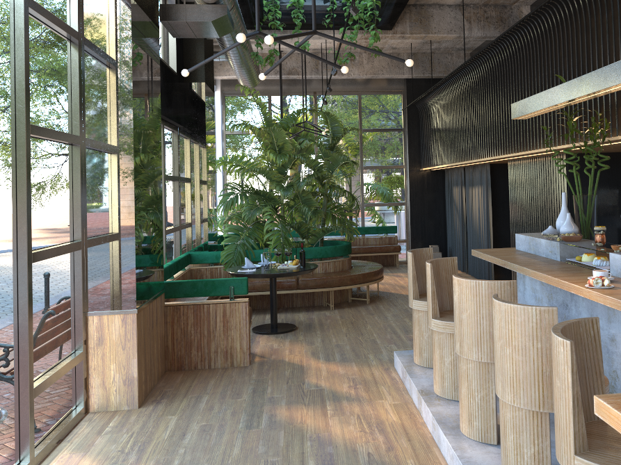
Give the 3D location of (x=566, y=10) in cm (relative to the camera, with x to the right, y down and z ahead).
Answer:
(247, -215, 559)

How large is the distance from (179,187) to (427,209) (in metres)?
6.02

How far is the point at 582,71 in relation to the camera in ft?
17.8

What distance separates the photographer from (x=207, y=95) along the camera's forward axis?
9.21 m

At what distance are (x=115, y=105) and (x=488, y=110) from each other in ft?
17.2

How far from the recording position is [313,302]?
359 inches

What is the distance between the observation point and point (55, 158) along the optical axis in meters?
4.66

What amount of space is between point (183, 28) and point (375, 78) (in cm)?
702

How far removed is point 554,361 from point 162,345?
4441mm

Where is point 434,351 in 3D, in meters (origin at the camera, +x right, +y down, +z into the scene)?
(0.92, 0.88, 4.60)

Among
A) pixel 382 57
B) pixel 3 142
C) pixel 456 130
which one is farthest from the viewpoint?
pixel 382 57

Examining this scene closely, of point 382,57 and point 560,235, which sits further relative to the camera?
point 382,57

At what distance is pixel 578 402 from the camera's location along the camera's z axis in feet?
7.19

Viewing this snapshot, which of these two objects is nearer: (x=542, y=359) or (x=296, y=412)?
(x=542, y=359)

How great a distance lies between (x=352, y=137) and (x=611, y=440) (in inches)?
447

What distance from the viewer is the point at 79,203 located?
501cm

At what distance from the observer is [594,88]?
4.06 meters

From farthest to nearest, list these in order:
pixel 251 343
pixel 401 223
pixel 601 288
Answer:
pixel 401 223 > pixel 251 343 > pixel 601 288

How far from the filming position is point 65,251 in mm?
4704

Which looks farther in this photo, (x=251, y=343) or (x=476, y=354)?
(x=251, y=343)

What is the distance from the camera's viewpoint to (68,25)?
4.71 metres

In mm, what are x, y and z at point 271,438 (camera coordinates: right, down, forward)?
(-250, 1392, 4408)

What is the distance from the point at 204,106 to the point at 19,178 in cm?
516
